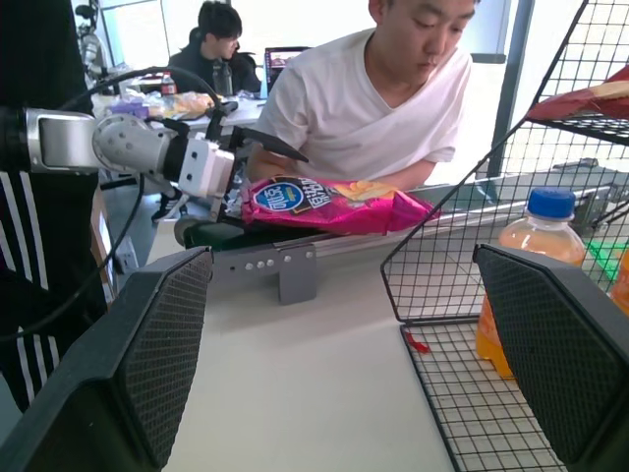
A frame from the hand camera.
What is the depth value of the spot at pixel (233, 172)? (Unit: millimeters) approximately 383 millimetres
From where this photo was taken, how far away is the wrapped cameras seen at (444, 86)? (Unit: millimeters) The camera can't see the wrapped cameras from here.
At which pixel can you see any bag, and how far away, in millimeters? (330, 202), 408 millimetres
